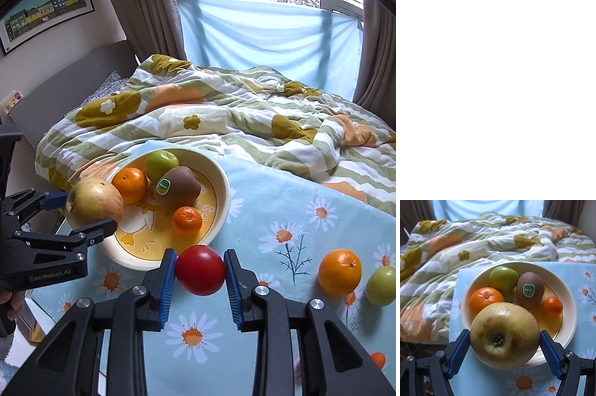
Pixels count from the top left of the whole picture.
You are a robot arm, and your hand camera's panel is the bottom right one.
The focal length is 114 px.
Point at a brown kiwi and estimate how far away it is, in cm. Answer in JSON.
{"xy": [529, 289], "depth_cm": 17.7}
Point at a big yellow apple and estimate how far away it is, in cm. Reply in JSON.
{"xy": [504, 336], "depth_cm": 8.6}
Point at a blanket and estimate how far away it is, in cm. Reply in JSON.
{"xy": [469, 243], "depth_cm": 57.6}
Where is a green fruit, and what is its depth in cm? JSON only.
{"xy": [503, 279], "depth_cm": 19.0}
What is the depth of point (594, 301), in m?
0.218
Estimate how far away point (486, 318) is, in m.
0.092
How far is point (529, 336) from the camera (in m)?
0.089
